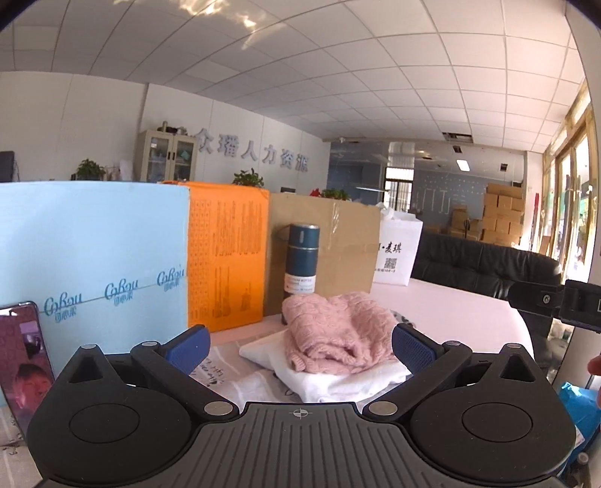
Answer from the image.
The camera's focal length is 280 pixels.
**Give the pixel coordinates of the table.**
(x=462, y=312)

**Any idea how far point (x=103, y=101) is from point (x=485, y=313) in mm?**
4408mm.

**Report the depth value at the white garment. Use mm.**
361mm.

